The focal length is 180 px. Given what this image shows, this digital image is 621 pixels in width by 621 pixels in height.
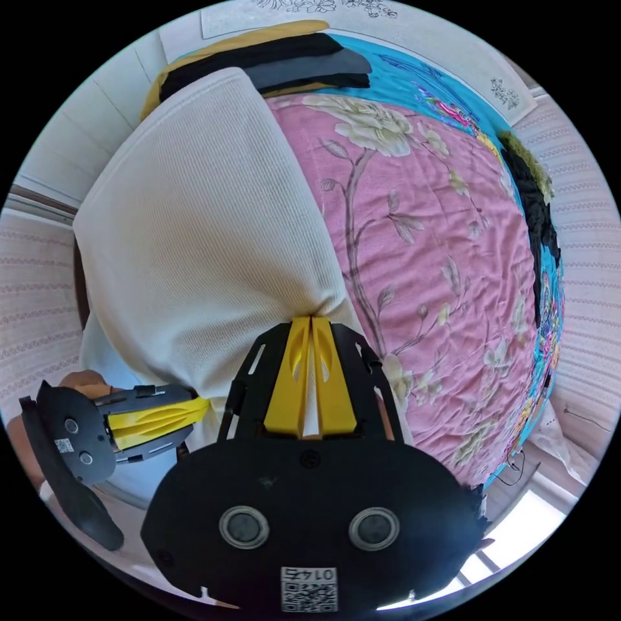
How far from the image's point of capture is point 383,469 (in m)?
0.040

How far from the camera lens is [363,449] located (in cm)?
4.6

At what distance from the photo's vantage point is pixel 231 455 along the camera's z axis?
0.144 ft

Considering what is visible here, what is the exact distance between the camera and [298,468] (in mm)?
42

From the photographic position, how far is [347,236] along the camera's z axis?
0.132 m

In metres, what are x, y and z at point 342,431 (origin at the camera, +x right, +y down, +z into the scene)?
(0.012, 0.041, 0.058)

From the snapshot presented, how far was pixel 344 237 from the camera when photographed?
0.132m

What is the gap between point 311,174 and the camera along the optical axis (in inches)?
4.69

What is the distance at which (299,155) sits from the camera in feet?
0.377

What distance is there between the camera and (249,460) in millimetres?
43

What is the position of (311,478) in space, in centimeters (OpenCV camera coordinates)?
(0.1, 4.5, 3.9)

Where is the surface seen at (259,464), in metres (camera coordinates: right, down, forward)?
(-0.015, 0.043, 0.042)
